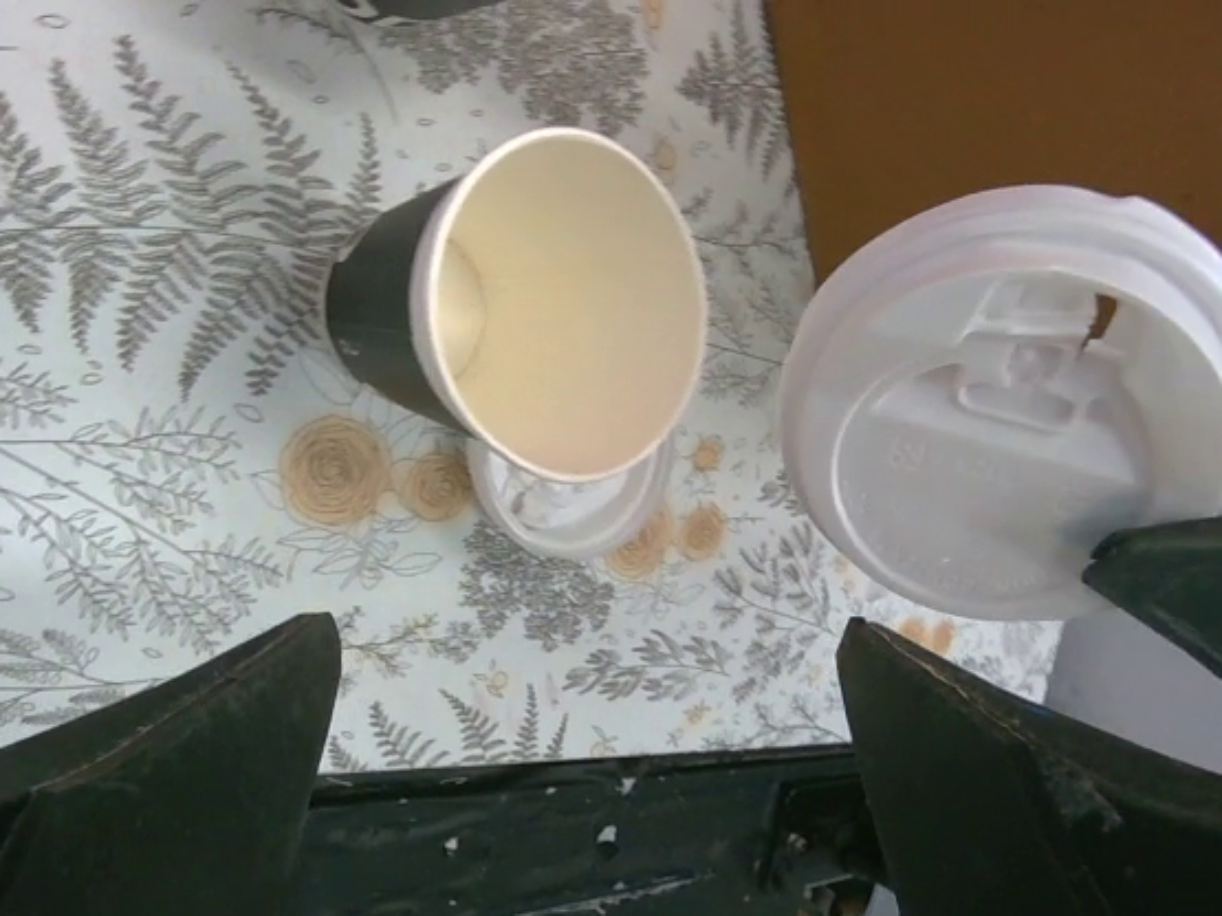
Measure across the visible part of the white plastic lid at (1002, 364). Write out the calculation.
Physical size ≈ 7.2 cm
Endpoints: (904, 222), (1115, 529)
Size in the image = √((1115 - 904)² + (529 - 222)²) = 373 px
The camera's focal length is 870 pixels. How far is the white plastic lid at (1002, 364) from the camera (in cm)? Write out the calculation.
Distance from the camera = focal length × physical size / size in the image = 870 × 7.2 / 373 = 16.8 cm
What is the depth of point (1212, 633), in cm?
16.2
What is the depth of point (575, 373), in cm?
25.9
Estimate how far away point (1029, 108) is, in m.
0.32
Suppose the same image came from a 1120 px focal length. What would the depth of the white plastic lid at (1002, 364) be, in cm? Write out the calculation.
Distance from the camera = focal length × physical size / size in the image = 1120 × 7.2 / 373 = 21.6 cm
